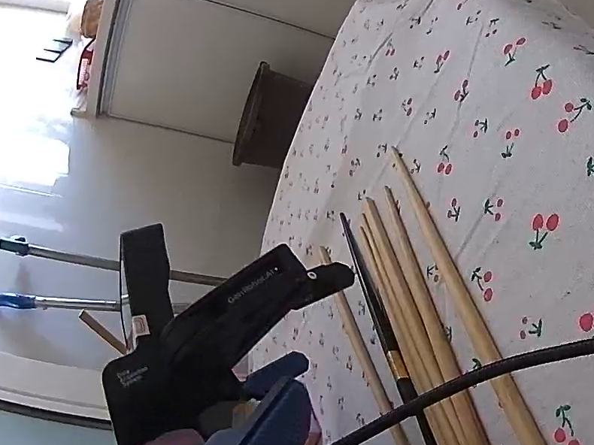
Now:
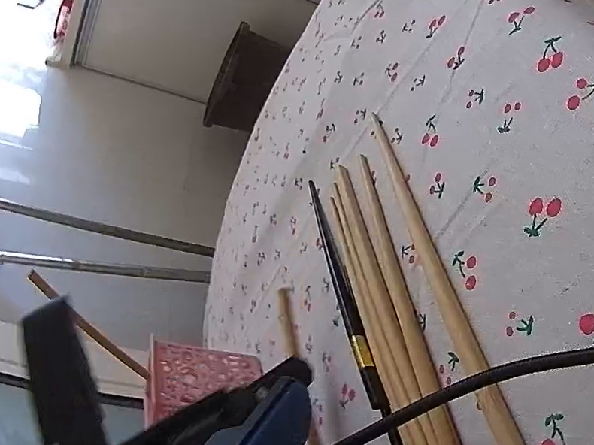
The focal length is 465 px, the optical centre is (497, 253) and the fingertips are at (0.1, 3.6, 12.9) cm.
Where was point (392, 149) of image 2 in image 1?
[412, 179]
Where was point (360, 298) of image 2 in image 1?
[393, 317]
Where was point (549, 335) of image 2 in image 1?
[555, 335]
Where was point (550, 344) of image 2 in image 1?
[554, 342]
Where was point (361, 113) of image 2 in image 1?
[382, 147]
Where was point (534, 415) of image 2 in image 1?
[546, 407]
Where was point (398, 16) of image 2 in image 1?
[408, 53]
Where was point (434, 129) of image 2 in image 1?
[447, 158]
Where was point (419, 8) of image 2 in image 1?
[425, 45]
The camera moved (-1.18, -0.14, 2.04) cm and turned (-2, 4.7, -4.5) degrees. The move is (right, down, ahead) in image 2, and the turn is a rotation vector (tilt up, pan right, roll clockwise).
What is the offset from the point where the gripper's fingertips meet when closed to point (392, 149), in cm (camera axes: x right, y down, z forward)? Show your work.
In image 1: (412, 179)
Lens distortion: too large to triangulate
Depth ≈ 24.9 cm
Right of the camera ≈ -5.8 cm
Down from the camera ≈ -5.8 cm
From the fingertips = (right, down, depth) - fingertips = (-5.8, -5.8, 24.9) - (0.1, 3.6, 12.9) = (-5.9, -9.4, 12.0) cm
Between the fingers? no
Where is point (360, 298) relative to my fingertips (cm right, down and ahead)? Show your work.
In image 1: (393, 317)
Lens distortion: too large to triangulate
Depth ≈ 23.4 cm
Right of the camera ≈ -7.1 cm
Down from the camera ≈ 2.3 cm
From the fingertips = (right, down, depth) - fingertips = (-7.1, 2.3, 23.4) - (0.1, 3.6, 12.9) = (-7.2, -1.3, 10.5) cm
Between the fingers? no
